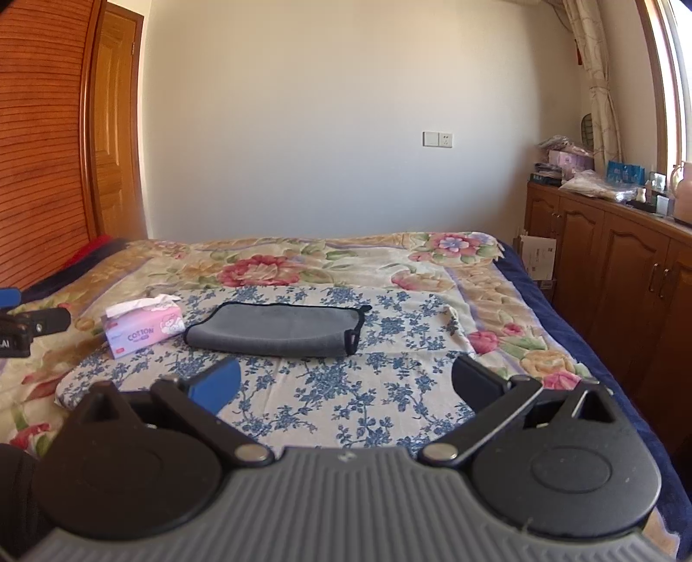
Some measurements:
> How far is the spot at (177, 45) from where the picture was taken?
Estimated at 1.44 m.
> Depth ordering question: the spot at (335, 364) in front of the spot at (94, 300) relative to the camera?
Yes
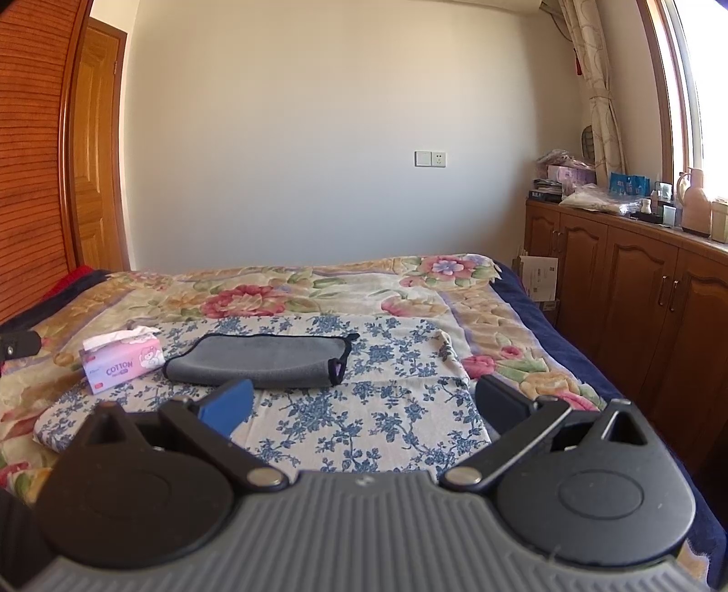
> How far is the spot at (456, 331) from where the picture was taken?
Estimated at 0.68 m.
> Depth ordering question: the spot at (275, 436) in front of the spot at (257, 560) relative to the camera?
No
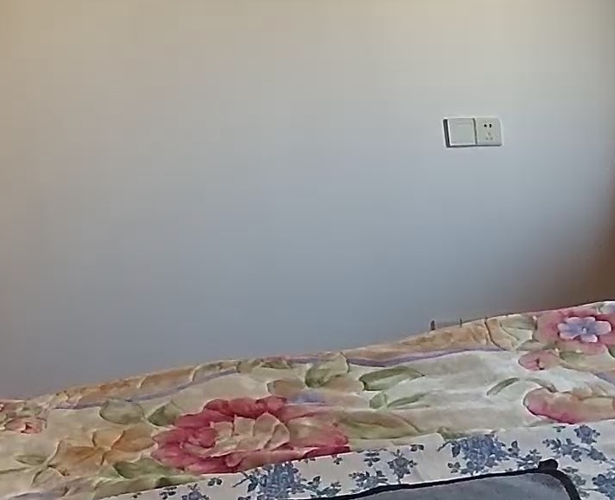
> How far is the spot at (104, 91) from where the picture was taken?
Estimated at 1.75 m.
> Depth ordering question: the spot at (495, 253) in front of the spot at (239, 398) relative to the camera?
No
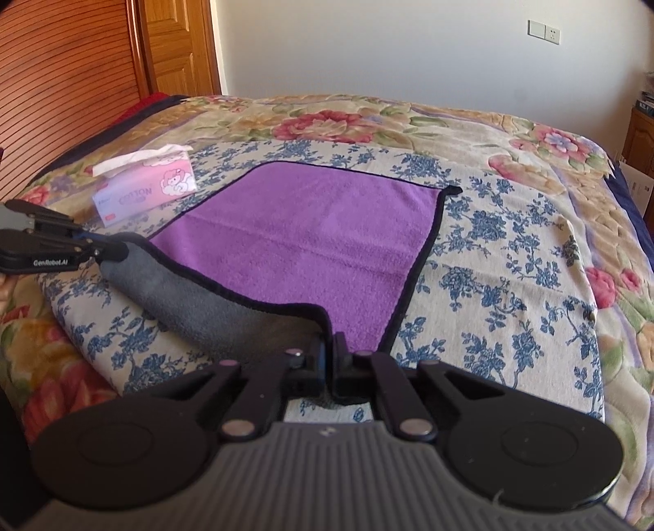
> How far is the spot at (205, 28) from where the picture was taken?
Estimated at 1.35 m.
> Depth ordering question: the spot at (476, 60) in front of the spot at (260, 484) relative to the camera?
No
